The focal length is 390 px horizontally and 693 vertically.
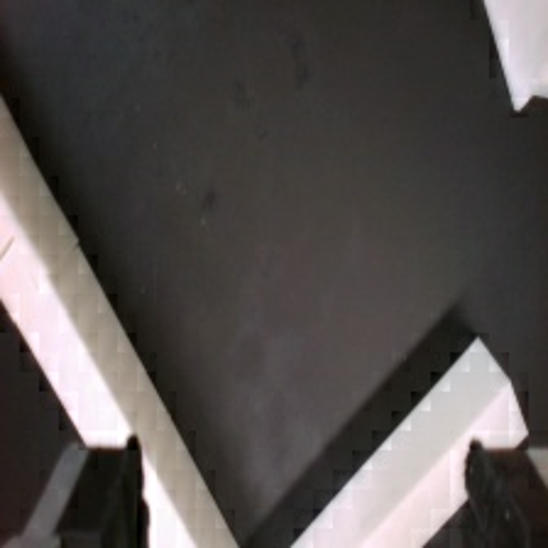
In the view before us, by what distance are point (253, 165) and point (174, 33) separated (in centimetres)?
5.0

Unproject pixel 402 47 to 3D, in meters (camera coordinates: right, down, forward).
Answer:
(0.060, -0.060, 0.186)

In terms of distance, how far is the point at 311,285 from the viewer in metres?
0.205

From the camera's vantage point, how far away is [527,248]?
0.675 feet

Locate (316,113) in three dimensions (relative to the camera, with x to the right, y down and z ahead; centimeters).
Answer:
(1.9, -4.3, 19.0)

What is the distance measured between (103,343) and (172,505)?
55mm

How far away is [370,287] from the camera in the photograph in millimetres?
206

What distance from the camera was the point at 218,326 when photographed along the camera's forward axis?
8.16 inches

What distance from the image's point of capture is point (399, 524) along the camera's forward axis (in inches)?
7.73

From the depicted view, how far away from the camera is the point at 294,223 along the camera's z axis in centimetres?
19.9

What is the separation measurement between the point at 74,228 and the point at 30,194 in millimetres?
22

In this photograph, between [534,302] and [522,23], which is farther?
[534,302]

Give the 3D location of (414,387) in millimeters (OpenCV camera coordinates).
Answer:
(77, 37, 217)

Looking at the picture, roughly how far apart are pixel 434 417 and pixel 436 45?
0.107m

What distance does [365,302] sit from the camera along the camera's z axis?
0.681 feet

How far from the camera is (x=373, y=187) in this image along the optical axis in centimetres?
19.7

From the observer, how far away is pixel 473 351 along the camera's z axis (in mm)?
210

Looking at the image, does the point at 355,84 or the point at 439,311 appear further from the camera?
the point at 439,311

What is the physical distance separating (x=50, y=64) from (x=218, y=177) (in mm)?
83

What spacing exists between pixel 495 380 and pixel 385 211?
71 millimetres
